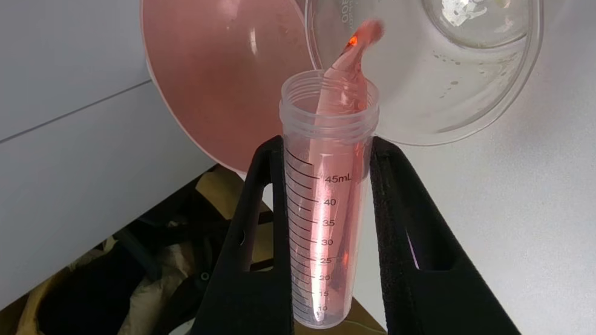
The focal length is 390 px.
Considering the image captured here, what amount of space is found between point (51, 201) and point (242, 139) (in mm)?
323

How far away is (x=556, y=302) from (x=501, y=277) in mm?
36

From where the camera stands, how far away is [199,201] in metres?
1.248

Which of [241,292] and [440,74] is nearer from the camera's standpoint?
[241,292]

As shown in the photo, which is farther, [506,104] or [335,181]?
[506,104]

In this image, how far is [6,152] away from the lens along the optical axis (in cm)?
35.1

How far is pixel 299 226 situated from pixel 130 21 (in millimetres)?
311

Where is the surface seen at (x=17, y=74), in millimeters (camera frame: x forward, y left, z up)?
(298, 218, 73)

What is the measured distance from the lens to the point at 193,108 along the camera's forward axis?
29.7cm

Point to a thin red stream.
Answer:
(357, 47)

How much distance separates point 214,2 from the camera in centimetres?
27.7

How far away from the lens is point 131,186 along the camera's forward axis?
24.61 inches

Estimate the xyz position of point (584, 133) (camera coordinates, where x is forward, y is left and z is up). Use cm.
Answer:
(20.6, -15.3, 1.8)

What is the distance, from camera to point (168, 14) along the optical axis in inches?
10.49

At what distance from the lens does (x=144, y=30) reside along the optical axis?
0.264 metres

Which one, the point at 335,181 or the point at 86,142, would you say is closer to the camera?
the point at 335,181

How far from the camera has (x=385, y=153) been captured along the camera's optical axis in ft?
0.386

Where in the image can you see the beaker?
[445, 101]

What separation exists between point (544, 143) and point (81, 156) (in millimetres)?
456
